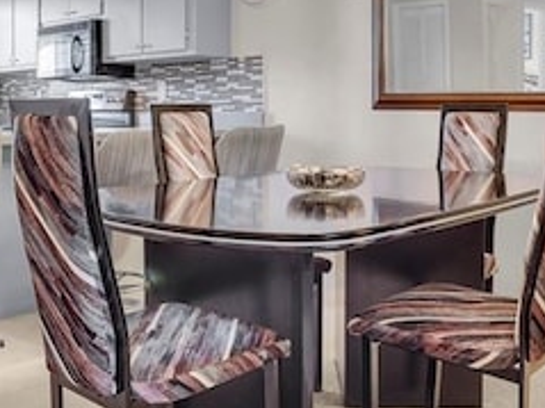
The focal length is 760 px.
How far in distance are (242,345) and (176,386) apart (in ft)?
0.65

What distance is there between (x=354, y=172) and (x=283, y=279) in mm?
465

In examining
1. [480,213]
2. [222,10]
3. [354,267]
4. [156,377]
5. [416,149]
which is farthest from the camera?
[222,10]

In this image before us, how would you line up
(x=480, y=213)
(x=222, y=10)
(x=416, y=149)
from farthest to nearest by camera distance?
(x=222, y=10) → (x=416, y=149) → (x=480, y=213)

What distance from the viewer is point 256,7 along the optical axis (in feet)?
14.6

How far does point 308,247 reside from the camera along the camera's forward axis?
148 centimetres

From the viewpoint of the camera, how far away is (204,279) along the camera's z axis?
2121mm

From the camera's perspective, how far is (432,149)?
3764mm

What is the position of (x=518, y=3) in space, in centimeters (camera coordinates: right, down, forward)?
(112, -92, 340)

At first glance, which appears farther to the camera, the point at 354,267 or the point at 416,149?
the point at 416,149

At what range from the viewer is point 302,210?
1.84 meters

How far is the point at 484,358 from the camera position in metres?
1.80

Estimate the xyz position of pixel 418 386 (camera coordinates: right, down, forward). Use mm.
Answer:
(459, 564, 2504)

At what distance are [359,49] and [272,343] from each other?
254 cm

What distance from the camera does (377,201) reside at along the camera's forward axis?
202cm

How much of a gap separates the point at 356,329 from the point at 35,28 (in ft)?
14.7

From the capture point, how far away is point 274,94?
4428mm

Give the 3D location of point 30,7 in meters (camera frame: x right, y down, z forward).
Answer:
(-1.86, -1.51, 5.66)

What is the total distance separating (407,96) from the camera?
383cm

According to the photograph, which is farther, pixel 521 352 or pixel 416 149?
pixel 416 149

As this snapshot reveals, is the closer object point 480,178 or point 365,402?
point 365,402

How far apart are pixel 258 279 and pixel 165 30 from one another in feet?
9.60

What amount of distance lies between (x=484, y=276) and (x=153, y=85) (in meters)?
3.42
